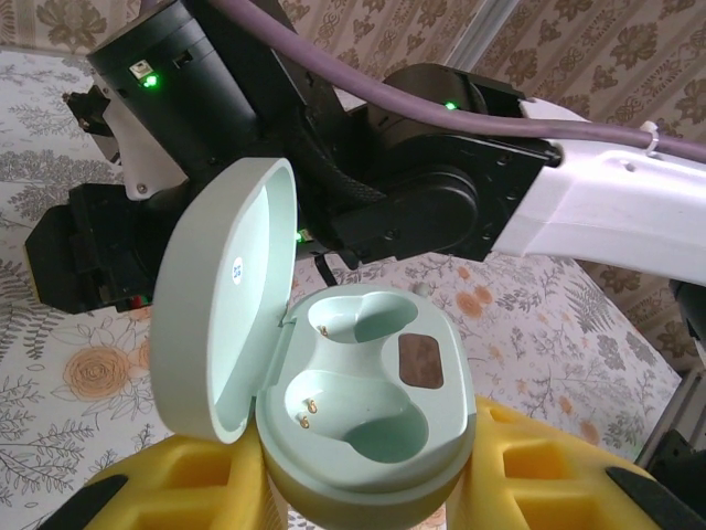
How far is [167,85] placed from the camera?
0.494 feet

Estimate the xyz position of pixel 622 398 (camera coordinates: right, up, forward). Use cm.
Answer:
(36.1, -17.9, 57.7)

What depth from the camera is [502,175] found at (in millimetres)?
167

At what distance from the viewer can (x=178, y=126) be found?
0.161 meters

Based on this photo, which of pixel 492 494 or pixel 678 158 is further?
pixel 678 158

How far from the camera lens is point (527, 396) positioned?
1.610 ft

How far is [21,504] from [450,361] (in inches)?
11.13

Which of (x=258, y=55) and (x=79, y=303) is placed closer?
(x=258, y=55)

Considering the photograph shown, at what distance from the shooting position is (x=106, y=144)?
0.244 meters

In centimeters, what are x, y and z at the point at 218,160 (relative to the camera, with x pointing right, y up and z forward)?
(-5.5, 4.2, 17.2)

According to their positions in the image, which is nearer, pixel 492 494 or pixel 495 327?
pixel 492 494

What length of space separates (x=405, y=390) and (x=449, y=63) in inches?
38.55

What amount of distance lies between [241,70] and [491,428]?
0.478 ft

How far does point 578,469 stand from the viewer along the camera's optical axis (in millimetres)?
62

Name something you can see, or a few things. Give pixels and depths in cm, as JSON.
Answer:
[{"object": "mint-green oval plastic charging case", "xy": [436, 414], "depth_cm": 7.2}]

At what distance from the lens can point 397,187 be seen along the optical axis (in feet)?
0.536

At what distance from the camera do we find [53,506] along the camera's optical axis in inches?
9.66

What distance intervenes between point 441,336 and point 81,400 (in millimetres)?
288
